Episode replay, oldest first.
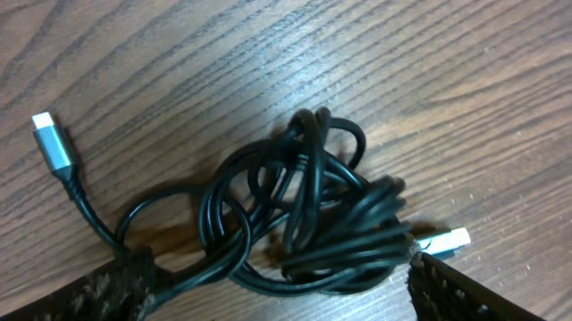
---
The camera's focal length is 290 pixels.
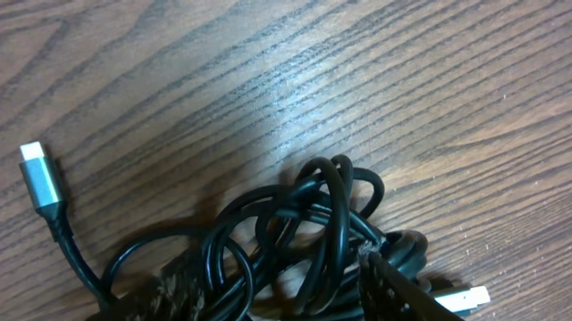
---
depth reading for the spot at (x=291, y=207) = 12 centimetres
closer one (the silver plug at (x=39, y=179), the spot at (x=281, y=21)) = The silver plug at (x=39, y=179)
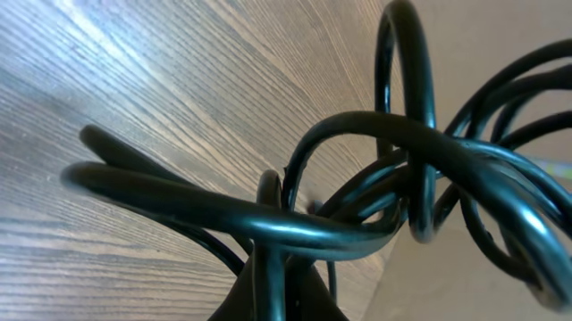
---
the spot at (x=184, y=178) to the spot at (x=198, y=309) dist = 19 centimetres
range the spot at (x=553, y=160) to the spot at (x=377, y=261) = 50 centimetres
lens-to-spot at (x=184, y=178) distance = 33 centimetres
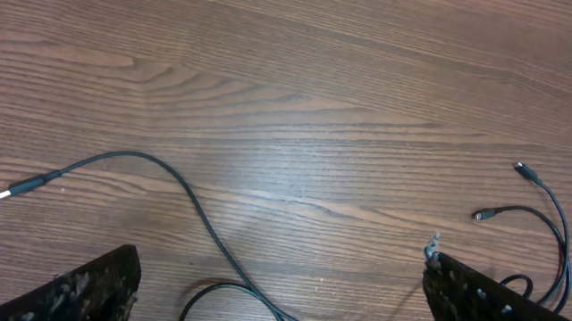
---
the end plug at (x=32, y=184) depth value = 27 centimetres
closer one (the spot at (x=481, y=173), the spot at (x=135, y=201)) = The spot at (x=135, y=201)
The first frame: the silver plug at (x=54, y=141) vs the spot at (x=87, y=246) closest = The silver plug at (x=54, y=141)
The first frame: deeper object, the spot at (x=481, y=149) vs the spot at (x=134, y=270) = The spot at (x=481, y=149)
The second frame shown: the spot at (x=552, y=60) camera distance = 17 centimetres
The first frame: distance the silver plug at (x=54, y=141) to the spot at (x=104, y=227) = 5 centimetres
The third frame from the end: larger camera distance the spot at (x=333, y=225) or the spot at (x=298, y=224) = The spot at (x=298, y=224)
